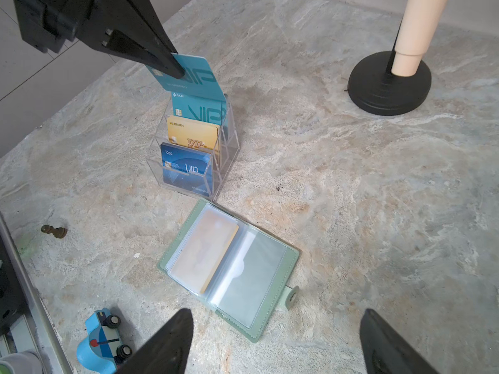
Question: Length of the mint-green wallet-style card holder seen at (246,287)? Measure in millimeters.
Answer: approximately 158 millimeters

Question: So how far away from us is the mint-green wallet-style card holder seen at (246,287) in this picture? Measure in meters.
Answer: approximately 0.247 meters

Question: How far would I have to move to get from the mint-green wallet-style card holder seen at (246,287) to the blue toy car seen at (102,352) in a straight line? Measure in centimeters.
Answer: approximately 16.2 centimeters

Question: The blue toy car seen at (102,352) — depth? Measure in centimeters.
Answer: approximately 22.3 centimeters

